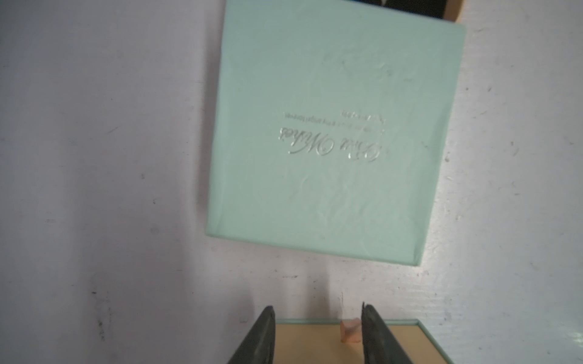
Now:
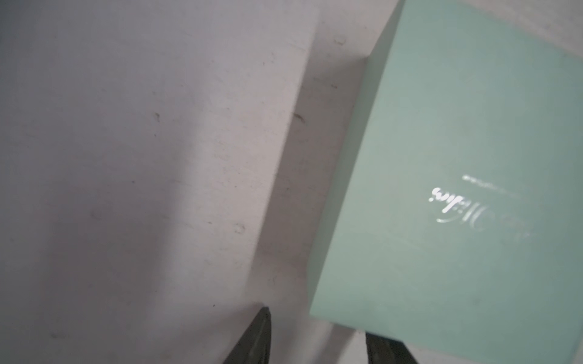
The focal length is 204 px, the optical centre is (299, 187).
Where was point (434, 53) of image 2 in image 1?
out of view
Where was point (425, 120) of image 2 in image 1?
out of view
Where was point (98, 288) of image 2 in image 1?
out of view
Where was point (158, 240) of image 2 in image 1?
out of view
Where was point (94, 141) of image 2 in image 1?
out of view
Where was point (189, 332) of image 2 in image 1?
out of view
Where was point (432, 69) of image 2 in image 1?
out of view
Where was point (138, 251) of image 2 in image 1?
out of view
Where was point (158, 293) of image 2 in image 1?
out of view
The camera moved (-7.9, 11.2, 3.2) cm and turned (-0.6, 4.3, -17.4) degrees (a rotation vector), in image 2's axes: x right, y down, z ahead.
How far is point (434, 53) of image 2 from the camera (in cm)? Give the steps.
Match in image 1: out of view, so can't triangulate
Depth ~ 5.1 cm
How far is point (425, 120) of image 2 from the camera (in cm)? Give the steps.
Match in image 1: out of view, so can't triangulate
Depth ~ 5.3 cm
